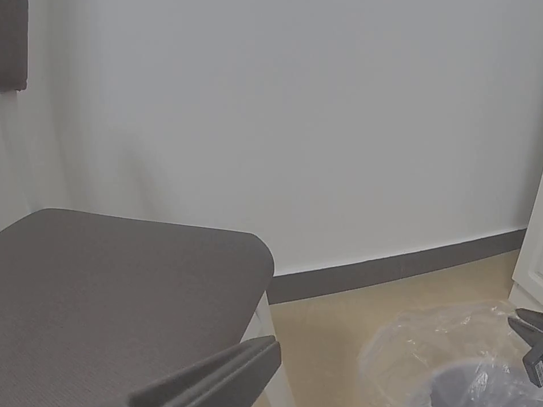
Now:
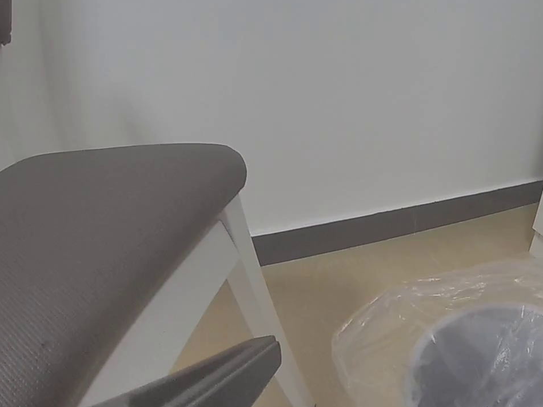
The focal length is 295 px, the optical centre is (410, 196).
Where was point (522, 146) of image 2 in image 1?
[504, 198]
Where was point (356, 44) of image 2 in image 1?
[354, 108]
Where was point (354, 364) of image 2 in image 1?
[344, 405]
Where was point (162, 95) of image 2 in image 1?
[169, 145]
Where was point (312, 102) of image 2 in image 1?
[311, 159]
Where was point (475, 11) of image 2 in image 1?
[465, 77]
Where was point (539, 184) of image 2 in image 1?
[520, 234]
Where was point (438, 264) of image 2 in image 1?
[422, 311]
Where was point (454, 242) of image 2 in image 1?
[438, 289]
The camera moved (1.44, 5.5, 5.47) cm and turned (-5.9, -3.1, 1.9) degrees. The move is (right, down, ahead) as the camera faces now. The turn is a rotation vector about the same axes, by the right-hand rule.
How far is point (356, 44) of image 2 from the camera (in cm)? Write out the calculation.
Same point in image 1: (354, 108)
Lens distortion: too large to triangulate
Depth by eye ~ 55.9 cm
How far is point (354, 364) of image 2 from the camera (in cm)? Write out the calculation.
Same point in image 1: (344, 405)
Lens distortion: too large to triangulate
Depth by eye ~ 49.0 cm
